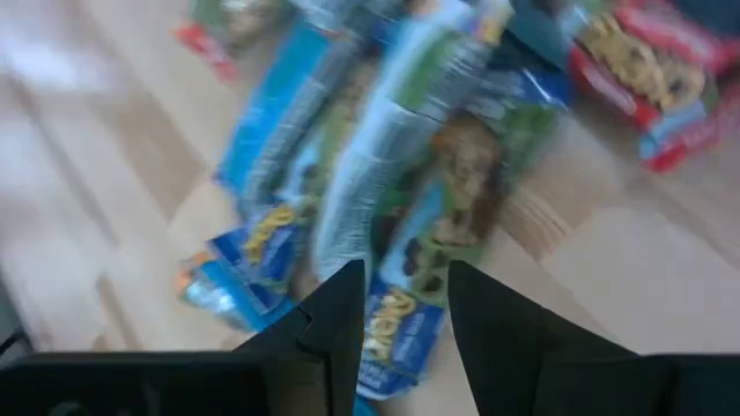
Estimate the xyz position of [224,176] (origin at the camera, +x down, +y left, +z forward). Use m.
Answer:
(-0.017, 0.069, 0.179)

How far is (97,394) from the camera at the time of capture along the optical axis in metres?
0.036

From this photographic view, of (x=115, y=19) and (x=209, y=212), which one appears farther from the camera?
(x=115, y=19)

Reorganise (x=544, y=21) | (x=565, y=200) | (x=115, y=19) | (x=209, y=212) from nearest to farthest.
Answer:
(x=544, y=21) → (x=565, y=200) → (x=209, y=212) → (x=115, y=19)

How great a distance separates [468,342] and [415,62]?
8.0cm

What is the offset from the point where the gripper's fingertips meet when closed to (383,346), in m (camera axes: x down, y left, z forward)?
(0.033, 0.006, 0.034)

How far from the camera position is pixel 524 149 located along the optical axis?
12.0 cm

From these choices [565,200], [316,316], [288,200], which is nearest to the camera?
[316,316]

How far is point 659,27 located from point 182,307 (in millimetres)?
245

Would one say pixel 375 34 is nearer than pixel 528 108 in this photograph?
No

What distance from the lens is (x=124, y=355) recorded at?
0.036 m

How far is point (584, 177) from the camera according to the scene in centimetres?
12.6

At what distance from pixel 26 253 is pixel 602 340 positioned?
39.6cm

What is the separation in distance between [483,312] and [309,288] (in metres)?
0.111

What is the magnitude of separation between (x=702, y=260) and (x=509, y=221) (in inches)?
2.24

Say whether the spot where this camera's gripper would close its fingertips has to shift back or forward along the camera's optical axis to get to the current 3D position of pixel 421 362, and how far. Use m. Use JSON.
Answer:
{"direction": "forward", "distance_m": 0.036}

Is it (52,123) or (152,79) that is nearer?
(152,79)

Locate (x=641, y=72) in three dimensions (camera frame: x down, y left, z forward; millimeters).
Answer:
(-36, -70, 97)

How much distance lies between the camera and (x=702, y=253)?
11.3 cm

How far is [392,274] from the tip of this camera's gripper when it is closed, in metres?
0.028

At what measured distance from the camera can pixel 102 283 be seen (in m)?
0.254

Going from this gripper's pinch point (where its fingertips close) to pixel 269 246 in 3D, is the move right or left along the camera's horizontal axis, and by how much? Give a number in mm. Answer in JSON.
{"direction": "left", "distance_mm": 53}

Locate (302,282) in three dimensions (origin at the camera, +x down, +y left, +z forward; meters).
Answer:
(0.034, 0.032, 0.177)

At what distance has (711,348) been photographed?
11.3 centimetres

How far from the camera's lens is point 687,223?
115mm

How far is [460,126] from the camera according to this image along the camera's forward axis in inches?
4.97
